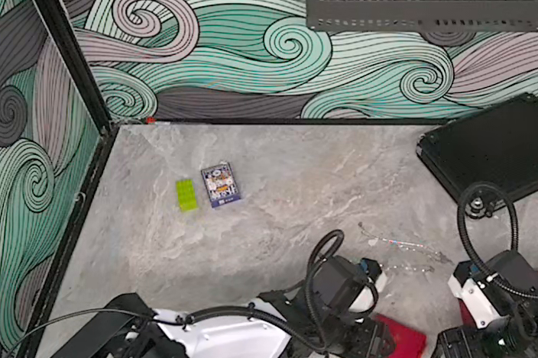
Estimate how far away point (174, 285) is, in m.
0.982
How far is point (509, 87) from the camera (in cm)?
121.7
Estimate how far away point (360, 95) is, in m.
1.225
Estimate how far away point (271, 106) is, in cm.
124.4
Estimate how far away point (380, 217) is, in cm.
107.4
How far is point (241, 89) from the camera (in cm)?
123.3
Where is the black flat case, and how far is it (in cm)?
(487, 155), 112.3 cm
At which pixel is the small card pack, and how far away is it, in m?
(221, 186), 1.104 m
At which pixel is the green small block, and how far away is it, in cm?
(186, 188), 109.6 cm
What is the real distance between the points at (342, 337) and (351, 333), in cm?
1.8
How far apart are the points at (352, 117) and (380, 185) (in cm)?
21.1
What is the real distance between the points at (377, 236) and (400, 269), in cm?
7.9
